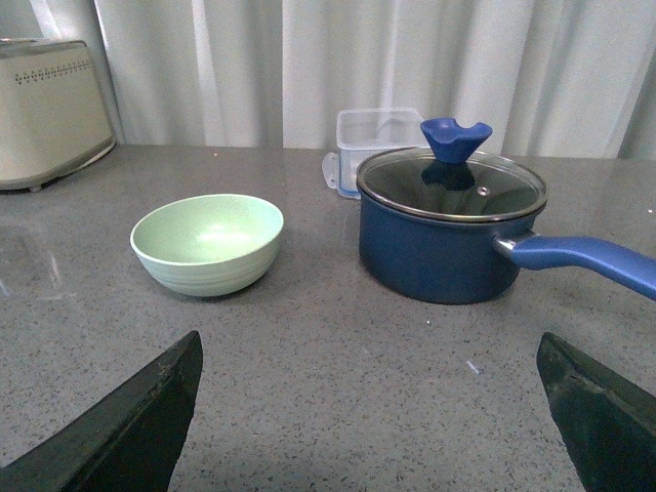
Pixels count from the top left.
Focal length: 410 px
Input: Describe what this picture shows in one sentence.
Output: A pale green bowl and a dark blue saucepan with a glass lid sit on a speckled grey surface, with a clear plastic container behind the pan, a cream-coloured object at the left, a white curtain in the background and dark gripper fingers at the bottom corners.
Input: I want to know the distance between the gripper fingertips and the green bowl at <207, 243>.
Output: 347 millimetres
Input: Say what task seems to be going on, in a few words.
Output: Perhaps handling kitchenware; the exact task is unclear.
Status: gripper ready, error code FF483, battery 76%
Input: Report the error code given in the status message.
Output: FF483
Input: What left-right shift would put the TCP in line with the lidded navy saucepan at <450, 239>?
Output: 86 millimetres right
